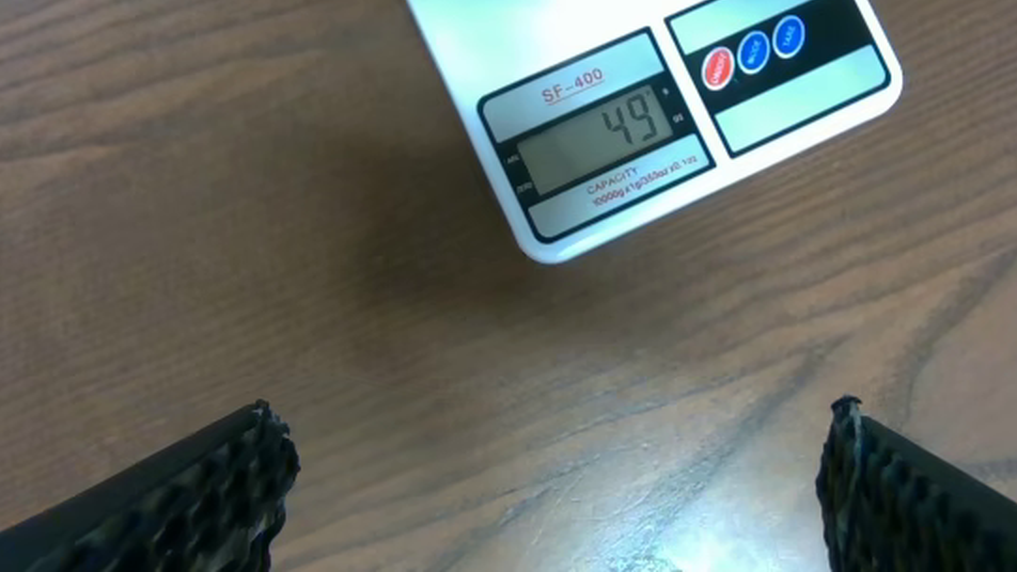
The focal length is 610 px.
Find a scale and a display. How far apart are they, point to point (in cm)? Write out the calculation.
Scale: pixel (655, 36), depth ≈ 21.6 cm
Display: pixel (613, 130), depth ≈ 21.2 cm
Difference across the image ≈ 3.7 cm
Depth difference = 21.6 - 21.2 = 0.4 cm
Straight-line distance = √(difference across the image² + depth difference²) = √(3.7² + 0.4²) = 3.7 cm
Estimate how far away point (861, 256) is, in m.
0.221
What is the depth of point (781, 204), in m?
0.224
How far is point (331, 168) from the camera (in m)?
0.228
